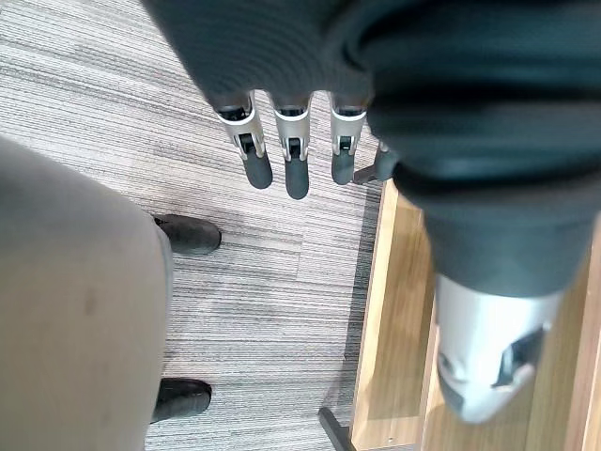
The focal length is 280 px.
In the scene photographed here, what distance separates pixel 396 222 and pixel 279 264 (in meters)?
0.25

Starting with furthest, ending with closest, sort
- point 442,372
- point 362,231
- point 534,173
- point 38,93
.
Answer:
point 362,231 > point 38,93 > point 442,372 > point 534,173

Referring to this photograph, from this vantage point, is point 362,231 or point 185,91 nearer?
point 185,91

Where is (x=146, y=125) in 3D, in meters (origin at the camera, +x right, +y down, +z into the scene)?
(-0.280, -0.186, 0.491)

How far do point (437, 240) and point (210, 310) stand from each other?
0.54m

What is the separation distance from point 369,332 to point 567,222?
54.1 cm

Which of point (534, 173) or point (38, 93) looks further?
point (38, 93)

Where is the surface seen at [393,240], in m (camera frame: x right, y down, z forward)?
(0.166, 0.013, 0.554)

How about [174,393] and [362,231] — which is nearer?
[174,393]

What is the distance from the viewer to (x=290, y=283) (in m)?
0.59

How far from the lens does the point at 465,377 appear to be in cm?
8.8

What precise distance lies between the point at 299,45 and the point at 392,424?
66.5 cm

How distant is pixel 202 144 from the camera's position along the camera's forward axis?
0.52 m

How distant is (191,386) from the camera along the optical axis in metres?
0.52

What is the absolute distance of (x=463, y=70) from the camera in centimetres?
4.5

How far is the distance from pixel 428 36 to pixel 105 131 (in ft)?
1.88

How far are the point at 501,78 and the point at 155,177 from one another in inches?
21.56

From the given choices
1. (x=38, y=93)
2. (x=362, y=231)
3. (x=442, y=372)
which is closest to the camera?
(x=442, y=372)

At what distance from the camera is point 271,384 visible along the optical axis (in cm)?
58.5

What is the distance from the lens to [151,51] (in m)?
0.49

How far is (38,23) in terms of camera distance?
1.424 feet

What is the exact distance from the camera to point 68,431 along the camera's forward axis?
0.360ft

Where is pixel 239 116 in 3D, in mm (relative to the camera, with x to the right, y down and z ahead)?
(-29, -49, 121)
